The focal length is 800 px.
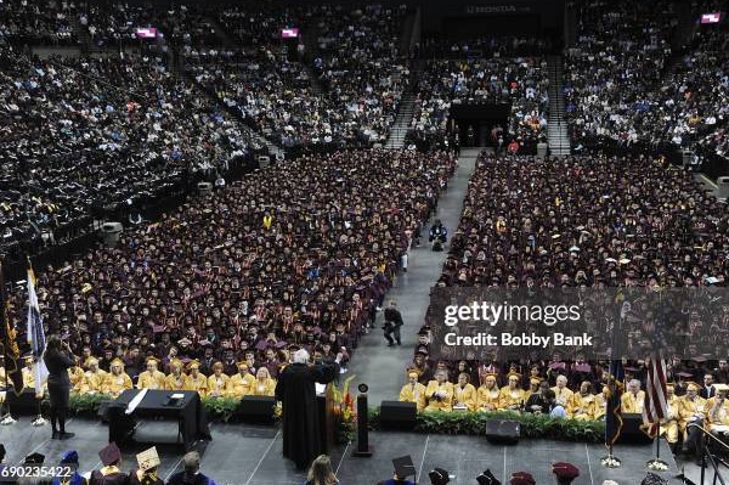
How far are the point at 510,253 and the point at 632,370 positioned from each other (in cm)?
777

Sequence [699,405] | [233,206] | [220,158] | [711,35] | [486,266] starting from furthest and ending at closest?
[711,35], [220,158], [233,206], [486,266], [699,405]

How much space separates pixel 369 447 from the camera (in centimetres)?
1158

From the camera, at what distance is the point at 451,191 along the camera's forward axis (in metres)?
36.2

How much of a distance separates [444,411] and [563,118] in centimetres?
3901

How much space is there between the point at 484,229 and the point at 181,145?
72.2 feet

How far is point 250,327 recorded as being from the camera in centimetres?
1780

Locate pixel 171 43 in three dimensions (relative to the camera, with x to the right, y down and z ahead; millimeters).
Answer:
(-13204, -13663, 55022)

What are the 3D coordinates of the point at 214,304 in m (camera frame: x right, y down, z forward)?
(-3.66, 1.51, 19.59)

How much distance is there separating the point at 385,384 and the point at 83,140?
82.1 feet

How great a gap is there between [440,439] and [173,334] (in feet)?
26.1

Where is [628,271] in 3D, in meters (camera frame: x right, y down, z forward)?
(6.33, 0.70, 19.26)

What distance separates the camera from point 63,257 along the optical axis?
26205 millimetres

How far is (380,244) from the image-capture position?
24095mm

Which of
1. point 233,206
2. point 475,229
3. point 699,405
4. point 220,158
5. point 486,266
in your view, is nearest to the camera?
point 699,405

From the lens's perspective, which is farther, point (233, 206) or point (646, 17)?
point (646, 17)

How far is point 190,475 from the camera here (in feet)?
27.3

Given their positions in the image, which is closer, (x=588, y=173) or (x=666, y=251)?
(x=666, y=251)

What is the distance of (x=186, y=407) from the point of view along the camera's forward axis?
36.8 ft

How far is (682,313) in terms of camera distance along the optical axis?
16.7 m

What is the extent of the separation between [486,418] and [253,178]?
2754 cm

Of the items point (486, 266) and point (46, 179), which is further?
point (46, 179)

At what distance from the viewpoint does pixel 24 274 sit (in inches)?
945
